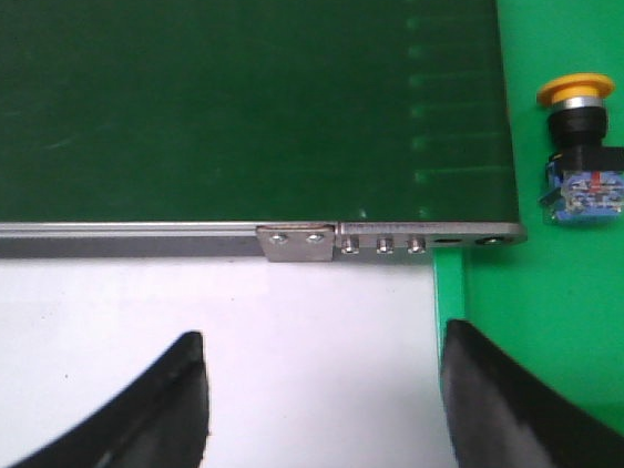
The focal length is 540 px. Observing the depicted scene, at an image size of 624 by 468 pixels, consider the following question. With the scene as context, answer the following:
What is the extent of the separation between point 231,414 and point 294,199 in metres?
0.119

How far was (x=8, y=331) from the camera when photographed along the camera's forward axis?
11.27 inches

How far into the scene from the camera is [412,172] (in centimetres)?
23.1

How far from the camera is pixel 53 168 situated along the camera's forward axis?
0.229 m

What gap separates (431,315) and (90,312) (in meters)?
0.178

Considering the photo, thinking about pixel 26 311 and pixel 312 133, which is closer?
pixel 312 133

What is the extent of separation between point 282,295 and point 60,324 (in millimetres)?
115

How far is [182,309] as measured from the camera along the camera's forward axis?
0.288m

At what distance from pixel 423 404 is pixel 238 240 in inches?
4.93

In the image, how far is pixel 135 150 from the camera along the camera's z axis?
9.12 inches

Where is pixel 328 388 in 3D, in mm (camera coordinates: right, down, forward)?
(8, 78, 278)

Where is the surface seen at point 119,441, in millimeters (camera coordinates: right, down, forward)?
(-26, 28, 74)

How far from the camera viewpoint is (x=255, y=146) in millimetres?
233

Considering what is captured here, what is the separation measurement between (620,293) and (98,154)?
0.265m

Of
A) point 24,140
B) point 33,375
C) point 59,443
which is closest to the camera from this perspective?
point 59,443

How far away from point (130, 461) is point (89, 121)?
7.49 inches

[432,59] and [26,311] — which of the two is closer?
[432,59]

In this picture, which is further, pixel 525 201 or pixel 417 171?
pixel 525 201

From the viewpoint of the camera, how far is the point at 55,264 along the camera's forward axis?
29.3cm

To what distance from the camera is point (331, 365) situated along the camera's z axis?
0.921 ft

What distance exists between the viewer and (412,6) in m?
0.249

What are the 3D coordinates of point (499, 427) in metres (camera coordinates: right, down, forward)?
(0.030, 0.031, 0.088)

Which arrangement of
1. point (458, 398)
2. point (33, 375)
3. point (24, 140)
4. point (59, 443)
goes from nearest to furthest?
point (59, 443), point (458, 398), point (24, 140), point (33, 375)
